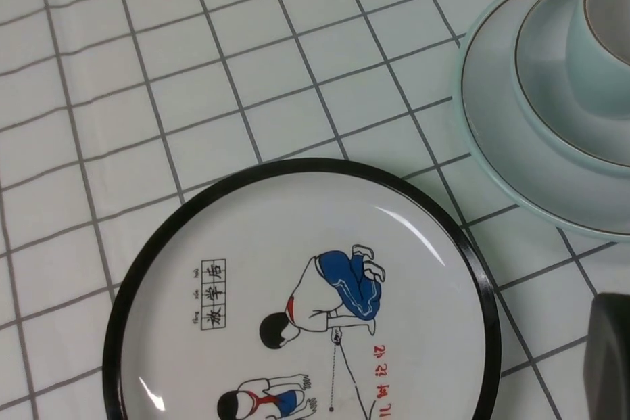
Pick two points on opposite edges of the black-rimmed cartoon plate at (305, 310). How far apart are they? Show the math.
True span ≈ 18.4 cm
Opposite edges: (119, 289), (492, 289)
Apparent span = 492 − 119 = 373 px
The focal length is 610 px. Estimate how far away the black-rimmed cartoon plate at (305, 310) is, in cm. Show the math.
Depth = focal length × true span / apparent span = 610 × 18.4 / 373 = 30.1 cm
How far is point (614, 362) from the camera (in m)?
0.10
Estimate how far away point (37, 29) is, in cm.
38.9
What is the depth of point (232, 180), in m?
0.33
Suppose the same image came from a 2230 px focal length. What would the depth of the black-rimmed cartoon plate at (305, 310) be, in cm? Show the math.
Depth = focal length × true span / apparent span = 2230 × 18.4 / 373 = 110.0 cm
